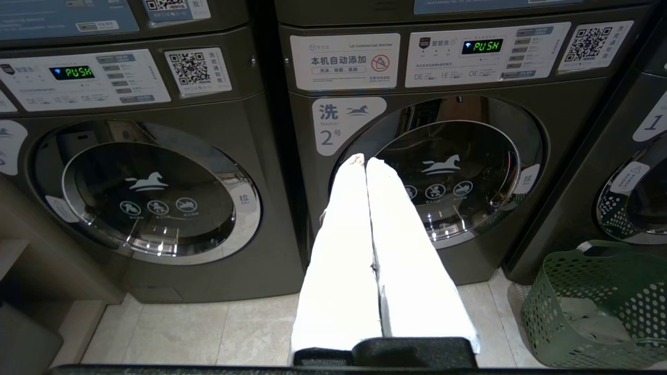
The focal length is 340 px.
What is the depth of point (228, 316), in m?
1.30
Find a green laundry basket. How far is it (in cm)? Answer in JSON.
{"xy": [621, 280], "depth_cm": 112.0}
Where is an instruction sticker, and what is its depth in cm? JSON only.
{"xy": [341, 61], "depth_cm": 63.3}
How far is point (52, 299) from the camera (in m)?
1.38
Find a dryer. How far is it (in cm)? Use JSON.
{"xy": [455, 94], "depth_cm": 69.2}
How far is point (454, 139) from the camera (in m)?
0.80
